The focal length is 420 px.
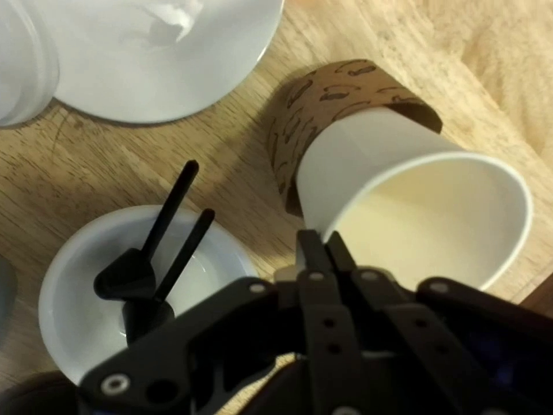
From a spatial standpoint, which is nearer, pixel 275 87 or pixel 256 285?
pixel 256 285

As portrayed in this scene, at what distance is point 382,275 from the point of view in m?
0.132

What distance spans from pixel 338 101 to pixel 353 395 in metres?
0.178

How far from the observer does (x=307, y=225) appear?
187 millimetres

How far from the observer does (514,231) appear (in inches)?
7.28

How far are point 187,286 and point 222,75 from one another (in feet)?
0.471

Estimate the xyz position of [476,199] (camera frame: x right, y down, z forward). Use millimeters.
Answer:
(89, -3, 197)

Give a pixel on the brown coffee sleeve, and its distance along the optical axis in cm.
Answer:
(318, 109), 23.0 cm

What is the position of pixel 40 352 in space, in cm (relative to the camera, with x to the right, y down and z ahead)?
(-17.1, 10.5, 29.3)

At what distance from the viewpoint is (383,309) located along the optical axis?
0.107 metres

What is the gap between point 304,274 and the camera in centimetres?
13.1

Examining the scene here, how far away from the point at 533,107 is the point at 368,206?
0.158 metres

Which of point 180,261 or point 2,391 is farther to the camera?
point 2,391

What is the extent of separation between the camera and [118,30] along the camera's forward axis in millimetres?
239

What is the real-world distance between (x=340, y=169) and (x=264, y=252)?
5.76 inches

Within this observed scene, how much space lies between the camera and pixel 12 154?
0.254 m

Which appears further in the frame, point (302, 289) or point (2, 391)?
point (2, 391)

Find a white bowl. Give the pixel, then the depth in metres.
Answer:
(62, 288), 0.248 metres

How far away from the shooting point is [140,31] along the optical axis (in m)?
0.242
